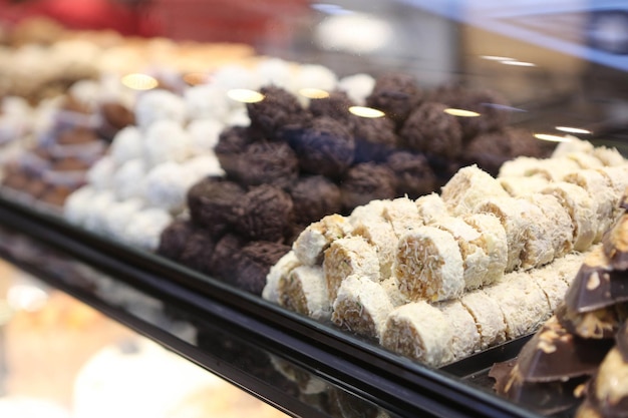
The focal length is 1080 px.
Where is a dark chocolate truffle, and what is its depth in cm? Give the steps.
Location: (265, 164)
Endpoints: (223, 168), (298, 161)
Size in pixels = √((298 − 223)² + (168 − 161)²) = 75 px
Physical size ≈ 3.5 cm
Distance from the camera = focal length × physical size ÷ size in pixels = 1080 × 3.5 ÷ 75 = 50.4 cm
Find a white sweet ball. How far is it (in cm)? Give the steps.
Location: (159, 107)
Endpoints: (135, 110), (185, 105)
Size in pixels = √((185 − 135)² + (110 − 105)²) = 50 px
Physical size ≈ 2.8 cm
Distance from the camera = focal length × physical size ÷ size in pixels = 1080 × 2.8 ÷ 50 = 60.5 cm
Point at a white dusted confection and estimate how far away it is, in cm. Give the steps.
Location: (429, 265)
Endpoints: (411, 231), (446, 299)
Size in pixels = √((446 − 411)² + (299 − 231)²) = 76 px
Physical size ≈ 2.8 cm
Distance from the camera = focal length × physical size ÷ size in pixels = 1080 × 2.8 ÷ 76 = 39.8 cm
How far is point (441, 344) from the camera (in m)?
0.380
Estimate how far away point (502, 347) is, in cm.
39.2
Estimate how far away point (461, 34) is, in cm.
51.0
